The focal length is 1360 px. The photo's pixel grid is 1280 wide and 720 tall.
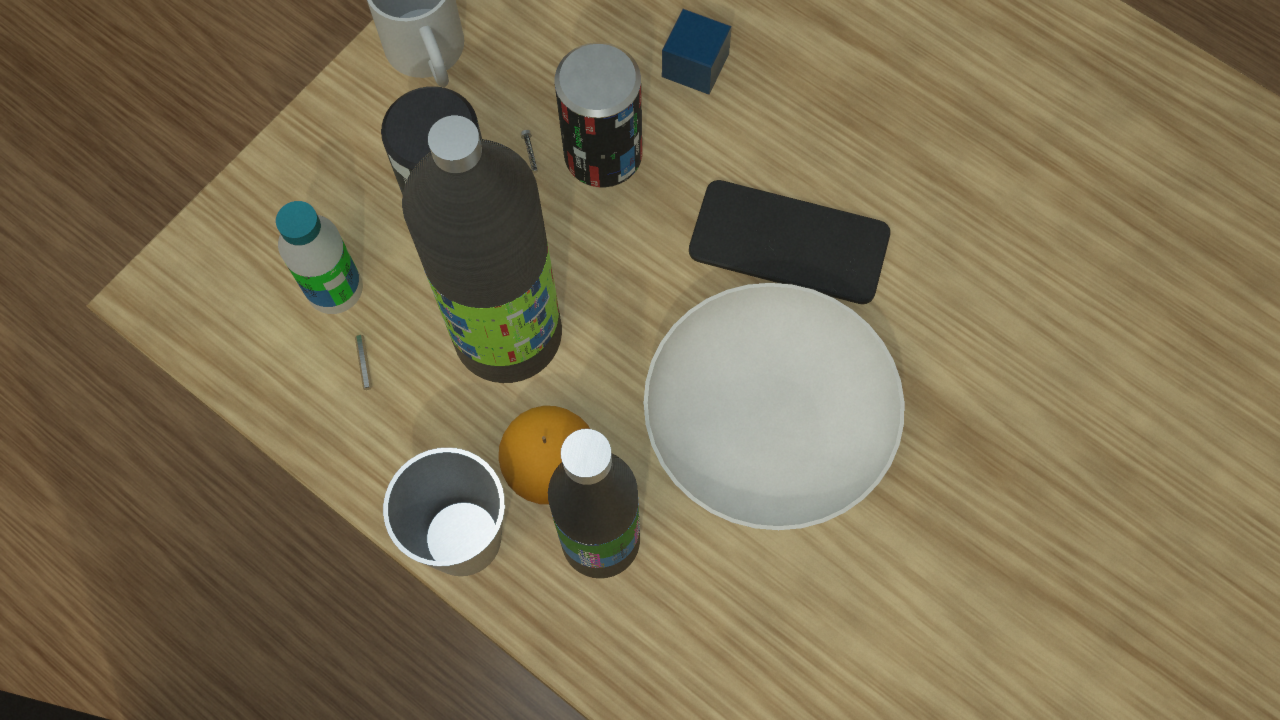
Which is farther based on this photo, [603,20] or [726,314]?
[603,20]

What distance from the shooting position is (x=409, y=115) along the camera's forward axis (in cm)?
103.9

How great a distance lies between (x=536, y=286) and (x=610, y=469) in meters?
0.169

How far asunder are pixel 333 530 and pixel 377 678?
0.214 meters

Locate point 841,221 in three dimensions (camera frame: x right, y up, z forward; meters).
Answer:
(0.165, 0.113, 1.117)

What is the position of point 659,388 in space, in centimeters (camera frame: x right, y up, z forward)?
(1.5, -2.2, 104.2)

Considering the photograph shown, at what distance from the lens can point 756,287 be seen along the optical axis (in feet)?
3.446

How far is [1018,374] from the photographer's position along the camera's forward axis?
1078 mm

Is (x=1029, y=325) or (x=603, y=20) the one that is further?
(x=603, y=20)

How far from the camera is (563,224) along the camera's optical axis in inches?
44.40

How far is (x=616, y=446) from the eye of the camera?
1.061 meters

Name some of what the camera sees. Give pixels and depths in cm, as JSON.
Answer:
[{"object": "cube", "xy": [696, 51], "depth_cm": 113.2}, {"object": "bolt", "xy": [527, 137], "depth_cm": 114.9}]

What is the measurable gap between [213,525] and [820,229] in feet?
3.684

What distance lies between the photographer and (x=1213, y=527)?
1.033 metres

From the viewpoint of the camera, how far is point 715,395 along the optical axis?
3.508 feet

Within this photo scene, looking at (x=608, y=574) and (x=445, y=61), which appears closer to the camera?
(x=608, y=574)

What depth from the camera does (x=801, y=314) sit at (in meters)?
1.067

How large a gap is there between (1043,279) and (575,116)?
0.401 meters
